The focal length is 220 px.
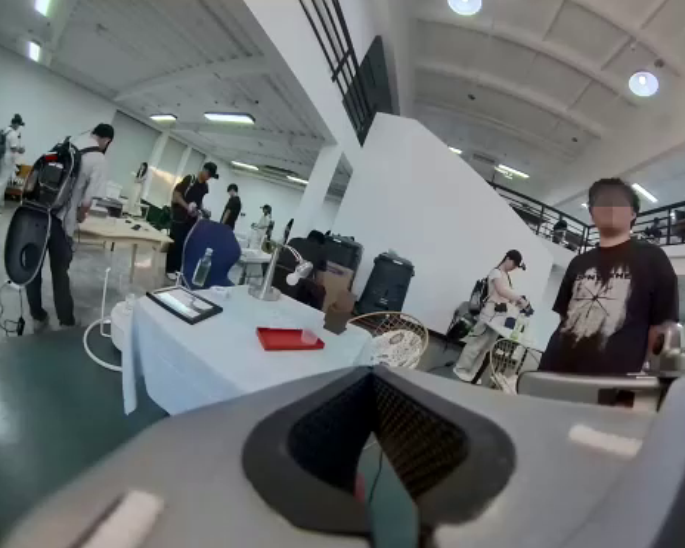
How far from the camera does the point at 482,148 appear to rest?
537.1cm

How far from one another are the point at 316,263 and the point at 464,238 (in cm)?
252.4

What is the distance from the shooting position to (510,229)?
3003mm

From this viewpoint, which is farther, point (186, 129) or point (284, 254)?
point (186, 129)

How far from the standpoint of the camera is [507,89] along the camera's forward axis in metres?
3.132

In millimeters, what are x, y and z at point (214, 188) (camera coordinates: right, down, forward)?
(-3629, -2331, 5623)

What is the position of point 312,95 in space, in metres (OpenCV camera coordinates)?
(-0.370, -1.907, 1.976)

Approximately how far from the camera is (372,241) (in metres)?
3.594

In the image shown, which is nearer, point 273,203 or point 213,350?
point 213,350

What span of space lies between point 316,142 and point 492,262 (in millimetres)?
3620

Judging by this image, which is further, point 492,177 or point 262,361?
point 492,177

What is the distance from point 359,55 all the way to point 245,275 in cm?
371.7

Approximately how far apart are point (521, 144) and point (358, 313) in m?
6.370

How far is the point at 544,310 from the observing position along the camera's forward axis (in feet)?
12.413

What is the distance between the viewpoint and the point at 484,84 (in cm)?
334.3

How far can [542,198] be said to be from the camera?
200.59 inches

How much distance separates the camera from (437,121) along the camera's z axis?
5.222 m

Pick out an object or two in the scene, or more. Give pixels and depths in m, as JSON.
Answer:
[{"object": "tray", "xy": [287, 338], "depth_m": 0.688}]
